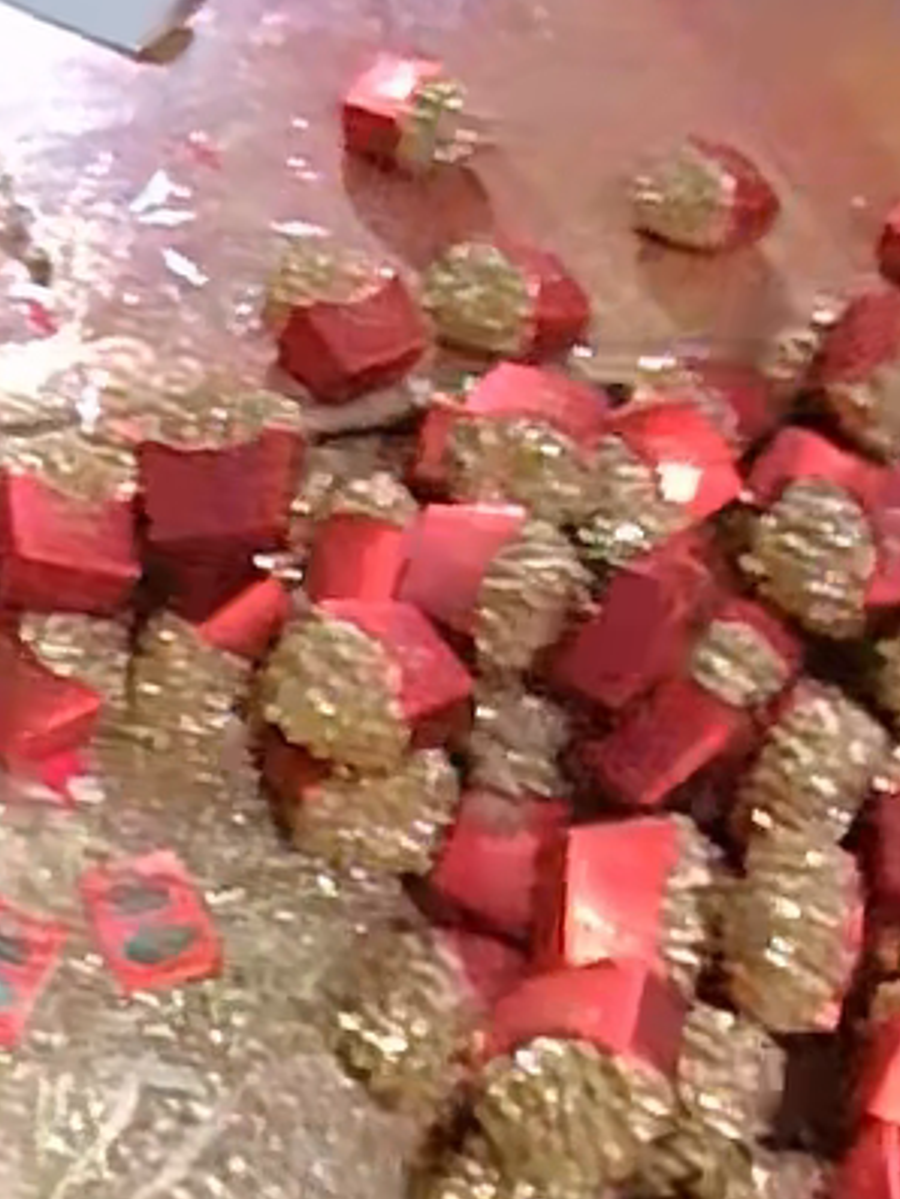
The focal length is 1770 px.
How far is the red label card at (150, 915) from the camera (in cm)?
72.7
